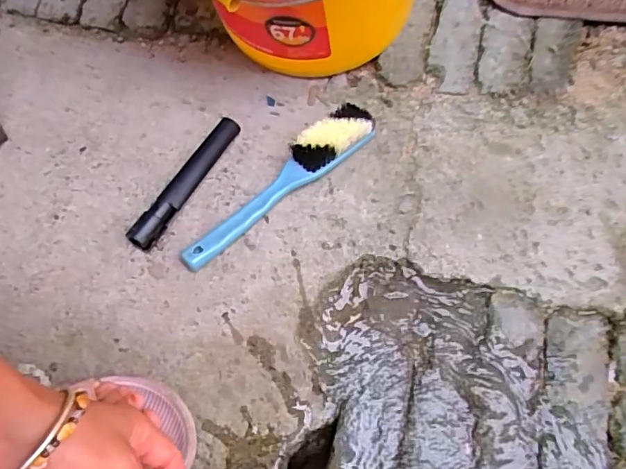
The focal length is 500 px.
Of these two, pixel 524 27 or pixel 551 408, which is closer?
pixel 551 408

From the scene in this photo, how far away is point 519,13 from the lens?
56.4 centimetres

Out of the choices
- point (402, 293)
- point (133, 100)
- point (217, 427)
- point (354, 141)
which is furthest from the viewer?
point (133, 100)

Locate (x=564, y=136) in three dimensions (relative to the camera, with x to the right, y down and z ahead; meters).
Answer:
(0.260, -0.102, 0.512)

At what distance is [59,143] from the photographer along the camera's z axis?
525mm

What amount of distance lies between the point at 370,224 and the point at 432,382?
0.154 m

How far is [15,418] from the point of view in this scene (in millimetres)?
237

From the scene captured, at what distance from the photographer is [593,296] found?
0.437m

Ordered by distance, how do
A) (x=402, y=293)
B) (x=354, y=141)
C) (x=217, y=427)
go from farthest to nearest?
(x=354, y=141), (x=402, y=293), (x=217, y=427)

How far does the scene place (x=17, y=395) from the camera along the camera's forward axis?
0.787 feet

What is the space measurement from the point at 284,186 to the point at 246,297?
11.5cm

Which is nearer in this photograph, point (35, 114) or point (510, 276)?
point (510, 276)

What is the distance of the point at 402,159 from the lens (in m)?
0.505

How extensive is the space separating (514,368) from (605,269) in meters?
0.126

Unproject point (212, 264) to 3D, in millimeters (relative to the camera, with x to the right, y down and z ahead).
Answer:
(-94, 28, 461)

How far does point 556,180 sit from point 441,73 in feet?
0.552

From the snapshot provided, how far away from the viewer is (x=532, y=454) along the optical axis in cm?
39.3

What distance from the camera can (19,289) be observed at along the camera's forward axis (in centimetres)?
45.0

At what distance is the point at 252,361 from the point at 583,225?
33.1 centimetres

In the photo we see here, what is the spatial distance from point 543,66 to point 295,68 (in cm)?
27.0

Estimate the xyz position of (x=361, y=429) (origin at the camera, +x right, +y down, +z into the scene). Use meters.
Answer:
(0.039, 0.159, 0.403)

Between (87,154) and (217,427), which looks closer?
(217,427)

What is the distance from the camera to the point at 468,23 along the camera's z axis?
22.27 inches
